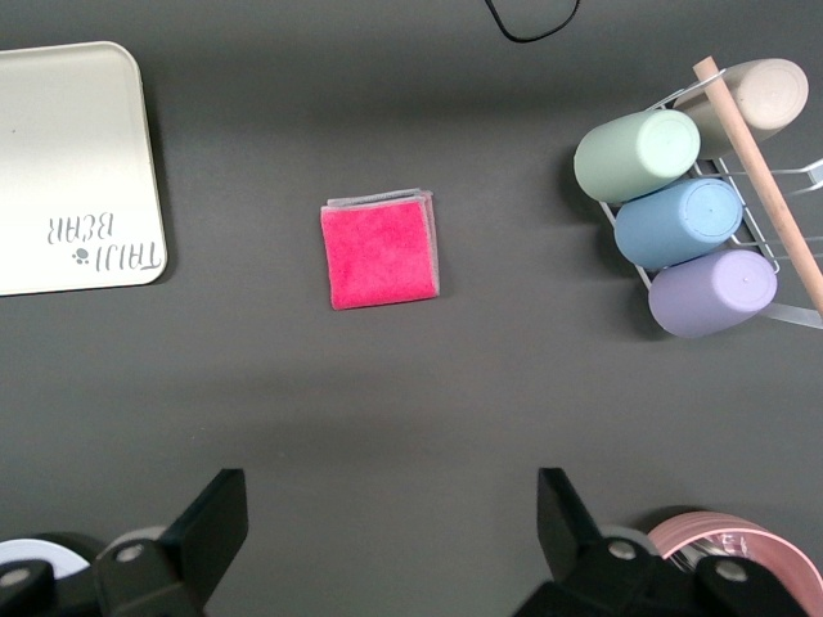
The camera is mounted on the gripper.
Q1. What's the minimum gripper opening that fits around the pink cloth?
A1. 12.1 cm

